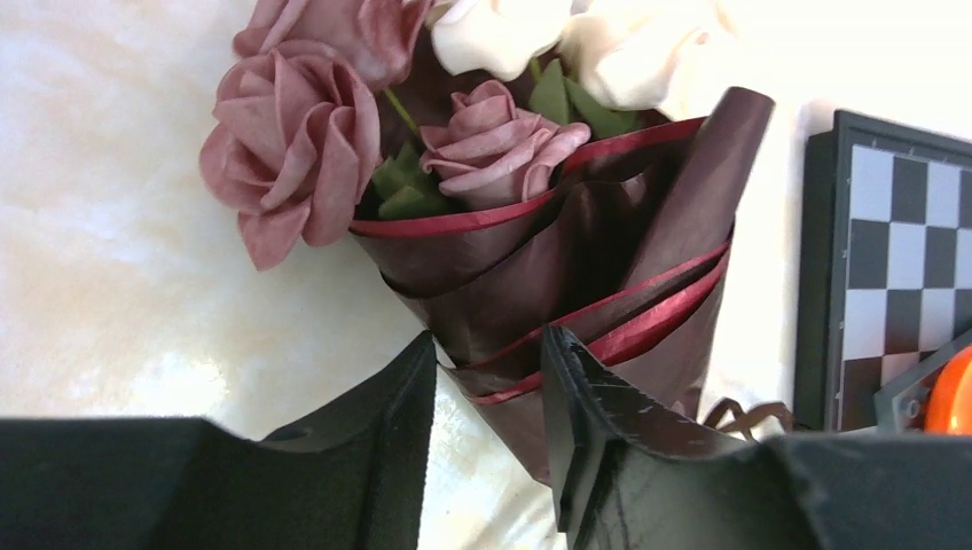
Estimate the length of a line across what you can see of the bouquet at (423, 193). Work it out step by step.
True size: about 14.5 cm
Edge pixels: (206, 140), (726, 268)
Apparent size = sqrt((726 - 206)^2 + (268 - 140)^2) = 536 px
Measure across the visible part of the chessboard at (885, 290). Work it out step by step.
True size: about 13.7 cm
Edge pixels: (881, 386), (893, 124)
Apparent size = sqrt((893 - 881)^2 + (386 - 124)^2) = 262 px
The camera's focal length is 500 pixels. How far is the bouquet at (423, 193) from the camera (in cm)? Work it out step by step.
Depth = focal length * true size / apparent size = 500 * 14.5 / 536 = 13.5 cm
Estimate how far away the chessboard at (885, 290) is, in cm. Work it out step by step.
Depth = focal length * true size / apparent size = 500 * 13.7 / 262 = 26.1 cm
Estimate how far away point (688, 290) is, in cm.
14.1
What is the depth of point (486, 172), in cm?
12.8
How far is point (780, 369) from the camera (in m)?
0.254
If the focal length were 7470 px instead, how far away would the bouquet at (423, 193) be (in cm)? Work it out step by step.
Depth = focal length * true size / apparent size = 7470 * 14.5 / 536 = 202.1 cm
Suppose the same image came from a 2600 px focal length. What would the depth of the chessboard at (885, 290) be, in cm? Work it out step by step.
Depth = focal length * true size / apparent size = 2600 * 13.7 / 262 = 136.0 cm
